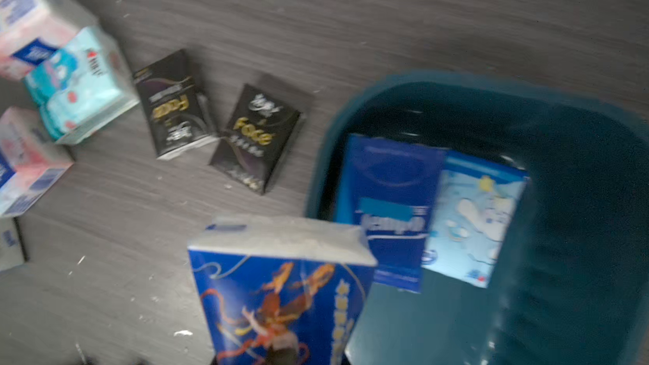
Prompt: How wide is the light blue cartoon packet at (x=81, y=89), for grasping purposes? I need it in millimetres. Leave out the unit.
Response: 74

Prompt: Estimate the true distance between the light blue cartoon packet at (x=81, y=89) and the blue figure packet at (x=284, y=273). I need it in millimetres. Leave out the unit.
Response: 223

